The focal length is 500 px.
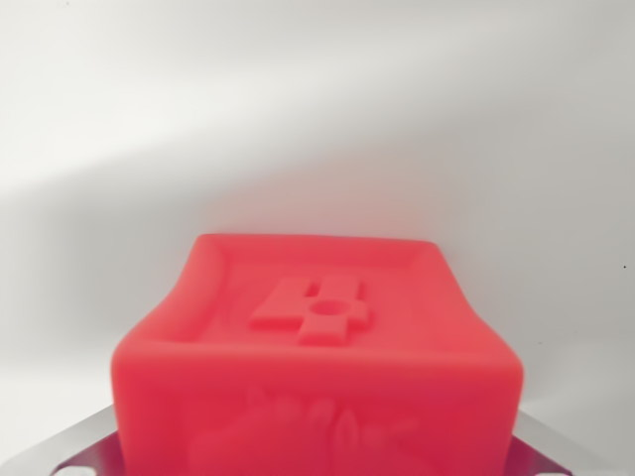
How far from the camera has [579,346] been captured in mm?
123

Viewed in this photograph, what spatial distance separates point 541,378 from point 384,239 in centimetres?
5.4

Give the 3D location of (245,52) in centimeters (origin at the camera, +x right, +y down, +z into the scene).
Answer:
(-1.6, -3.9, 10.4)

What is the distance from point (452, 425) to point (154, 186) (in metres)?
0.079

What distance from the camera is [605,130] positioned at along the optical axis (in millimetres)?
108

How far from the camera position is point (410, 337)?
81mm

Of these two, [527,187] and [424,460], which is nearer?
[424,460]

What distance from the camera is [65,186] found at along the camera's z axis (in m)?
0.113

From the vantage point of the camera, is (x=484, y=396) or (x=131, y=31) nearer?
(x=484, y=396)

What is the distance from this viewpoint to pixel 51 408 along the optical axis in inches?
5.09

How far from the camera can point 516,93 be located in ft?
0.348

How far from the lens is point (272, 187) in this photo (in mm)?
112

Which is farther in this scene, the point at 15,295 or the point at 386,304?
the point at 15,295

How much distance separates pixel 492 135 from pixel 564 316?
0.048m

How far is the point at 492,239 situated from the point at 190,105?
0.240 feet

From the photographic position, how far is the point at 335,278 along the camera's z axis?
0.327 feet

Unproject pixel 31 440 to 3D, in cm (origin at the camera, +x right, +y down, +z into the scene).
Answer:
(-7.7, 5.3, 13.2)

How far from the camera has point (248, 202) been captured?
0.113 meters

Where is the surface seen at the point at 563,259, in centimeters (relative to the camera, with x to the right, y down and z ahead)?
(5.5, 0.5, 11.7)

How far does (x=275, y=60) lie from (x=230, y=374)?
0.066 m

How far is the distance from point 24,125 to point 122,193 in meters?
0.024
